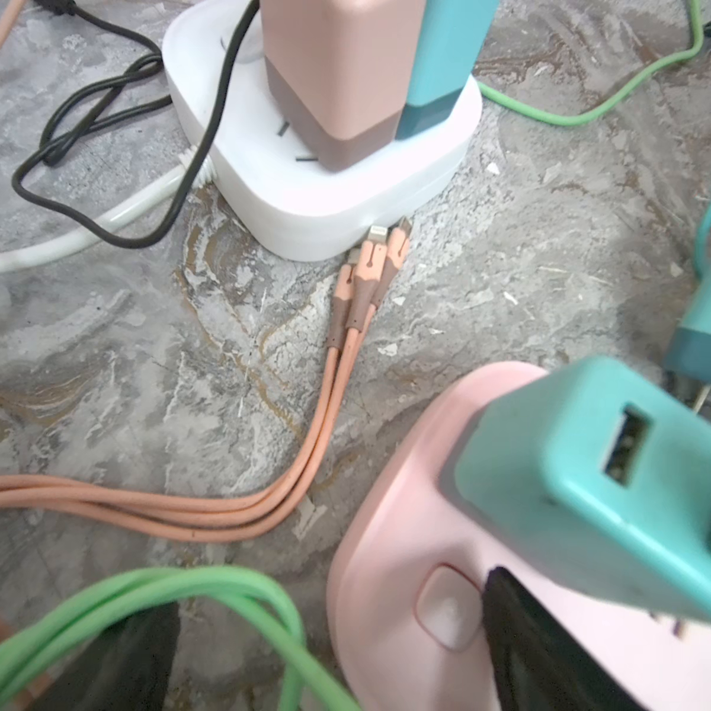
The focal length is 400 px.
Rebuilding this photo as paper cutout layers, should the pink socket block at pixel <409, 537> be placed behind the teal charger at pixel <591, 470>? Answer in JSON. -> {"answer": "yes"}
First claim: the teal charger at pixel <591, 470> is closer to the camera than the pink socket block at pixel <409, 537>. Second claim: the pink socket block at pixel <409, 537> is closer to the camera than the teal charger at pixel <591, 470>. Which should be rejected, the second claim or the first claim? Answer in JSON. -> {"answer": "the second claim"}
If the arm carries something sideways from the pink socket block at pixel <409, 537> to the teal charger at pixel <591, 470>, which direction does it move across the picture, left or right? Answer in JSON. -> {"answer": "right"}
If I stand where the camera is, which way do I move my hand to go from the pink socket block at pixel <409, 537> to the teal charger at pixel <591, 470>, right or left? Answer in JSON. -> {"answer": "right"}
